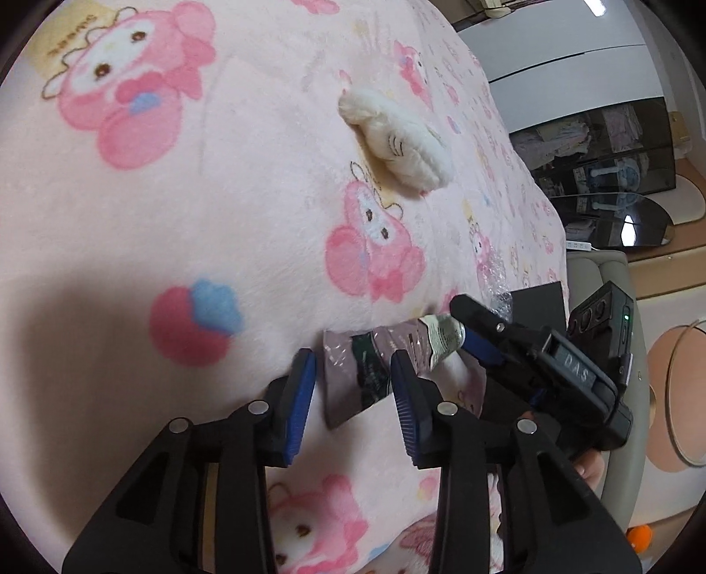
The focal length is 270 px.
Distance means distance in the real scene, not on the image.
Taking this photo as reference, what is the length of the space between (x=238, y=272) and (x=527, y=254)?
0.687 metres

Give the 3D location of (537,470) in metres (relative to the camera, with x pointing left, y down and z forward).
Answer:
(-0.048, 0.047, 0.046)

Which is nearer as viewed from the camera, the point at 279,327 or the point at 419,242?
the point at 279,327

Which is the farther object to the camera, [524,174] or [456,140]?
[524,174]

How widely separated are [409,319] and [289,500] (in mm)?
118

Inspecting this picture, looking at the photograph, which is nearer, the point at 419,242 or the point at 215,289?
the point at 215,289

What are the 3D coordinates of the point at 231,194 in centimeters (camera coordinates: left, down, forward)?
(4.2, -3.3, 8.5)

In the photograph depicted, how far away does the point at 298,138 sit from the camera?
10.9cm

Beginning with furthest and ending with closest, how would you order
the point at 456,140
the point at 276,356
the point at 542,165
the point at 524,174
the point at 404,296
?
the point at 542,165, the point at 524,174, the point at 456,140, the point at 404,296, the point at 276,356

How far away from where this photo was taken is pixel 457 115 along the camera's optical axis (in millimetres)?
334

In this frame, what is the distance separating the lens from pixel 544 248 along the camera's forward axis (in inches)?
32.91

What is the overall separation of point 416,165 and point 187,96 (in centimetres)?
12.8

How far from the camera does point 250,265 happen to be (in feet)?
0.295

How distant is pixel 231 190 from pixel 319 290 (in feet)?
0.174

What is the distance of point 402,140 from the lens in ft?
0.453

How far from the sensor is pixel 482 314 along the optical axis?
159 millimetres

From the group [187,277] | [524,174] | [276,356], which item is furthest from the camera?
[524,174]

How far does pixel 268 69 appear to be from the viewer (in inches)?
3.72

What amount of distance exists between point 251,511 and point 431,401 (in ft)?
0.213

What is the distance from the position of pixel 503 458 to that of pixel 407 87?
0.277 m

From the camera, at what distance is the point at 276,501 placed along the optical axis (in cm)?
8.1

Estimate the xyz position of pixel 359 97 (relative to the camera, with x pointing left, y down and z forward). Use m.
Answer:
(-0.005, -0.115, 0.134)

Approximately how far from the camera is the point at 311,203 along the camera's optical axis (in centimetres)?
11.2
